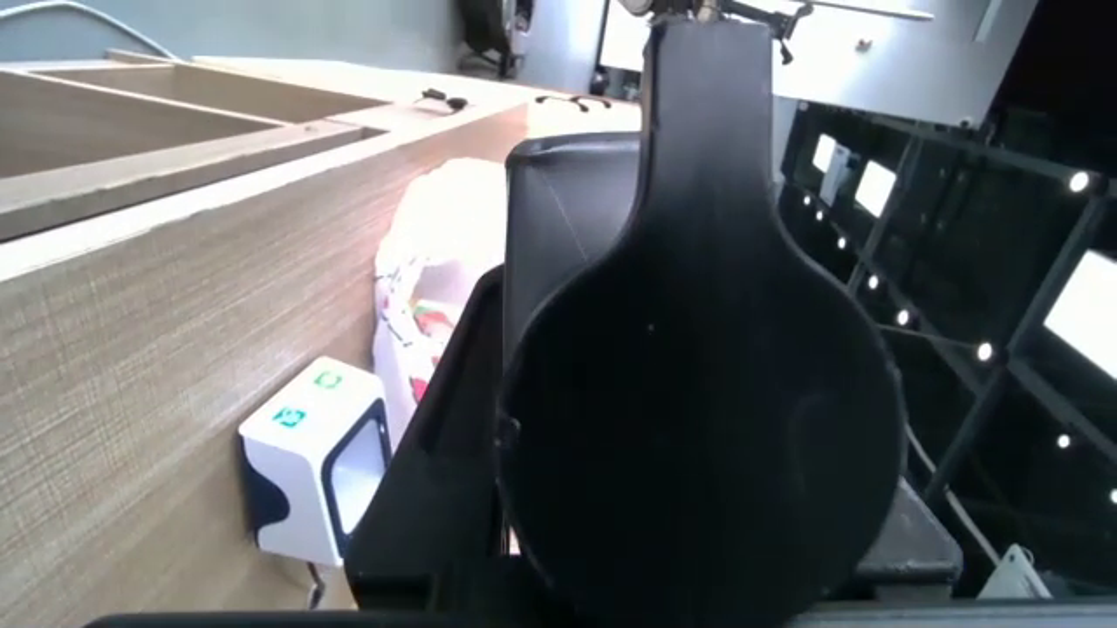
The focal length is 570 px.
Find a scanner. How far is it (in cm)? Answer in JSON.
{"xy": [313, 470], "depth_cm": 35.0}
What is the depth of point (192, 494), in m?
0.330
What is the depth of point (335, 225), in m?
0.416
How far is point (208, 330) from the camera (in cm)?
31.2
